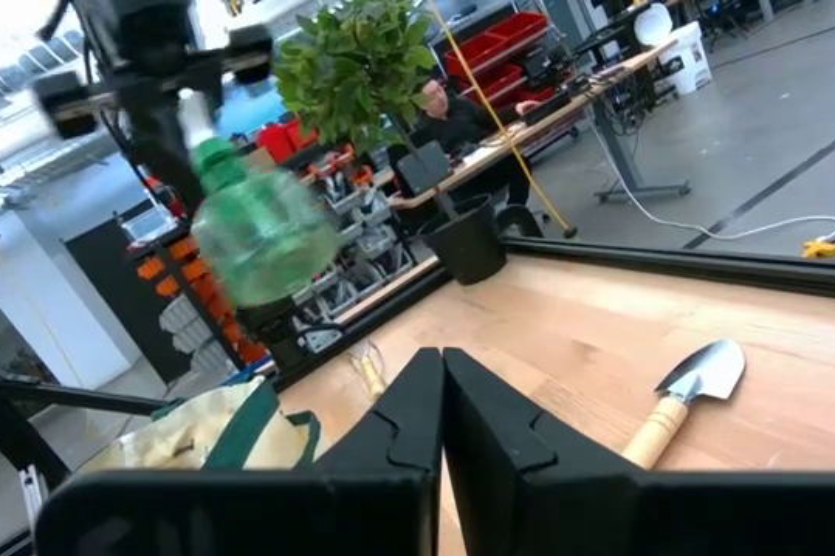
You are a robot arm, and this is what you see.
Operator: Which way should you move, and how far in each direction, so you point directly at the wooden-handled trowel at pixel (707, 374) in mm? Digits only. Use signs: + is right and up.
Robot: 201, -116
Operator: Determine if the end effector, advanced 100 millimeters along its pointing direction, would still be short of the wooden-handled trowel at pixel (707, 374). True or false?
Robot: true
